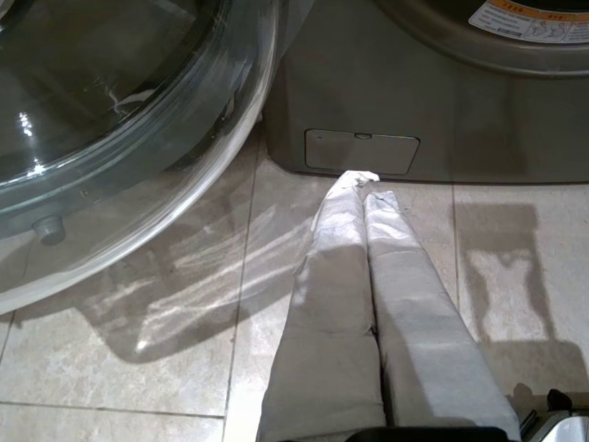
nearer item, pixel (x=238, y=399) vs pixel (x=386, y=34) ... Pixel (x=386, y=34).
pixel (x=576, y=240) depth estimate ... 720 mm.
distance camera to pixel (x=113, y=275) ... 725 mm.
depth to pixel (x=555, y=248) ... 717 mm.
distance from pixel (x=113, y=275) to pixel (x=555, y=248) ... 694 mm.
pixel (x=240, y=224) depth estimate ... 751 mm.
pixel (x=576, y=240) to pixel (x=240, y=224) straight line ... 540 mm.
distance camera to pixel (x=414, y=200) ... 759 mm.
